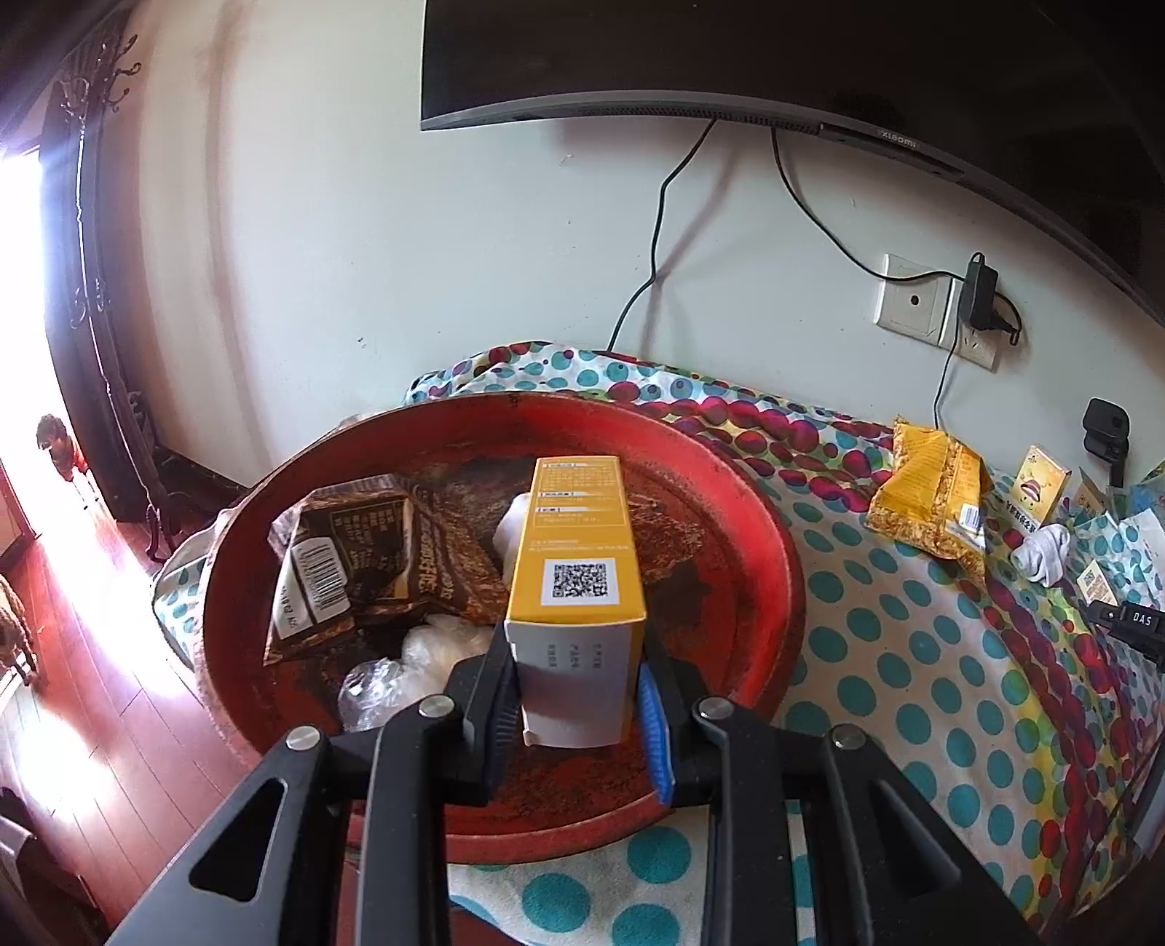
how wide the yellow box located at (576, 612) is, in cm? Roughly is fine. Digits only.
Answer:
3
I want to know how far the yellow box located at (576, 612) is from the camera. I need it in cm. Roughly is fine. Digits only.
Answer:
9
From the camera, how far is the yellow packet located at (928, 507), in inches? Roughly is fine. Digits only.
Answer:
10
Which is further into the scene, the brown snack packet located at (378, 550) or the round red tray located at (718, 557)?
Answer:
round red tray
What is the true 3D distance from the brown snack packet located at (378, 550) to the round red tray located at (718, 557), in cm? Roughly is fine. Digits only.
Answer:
19
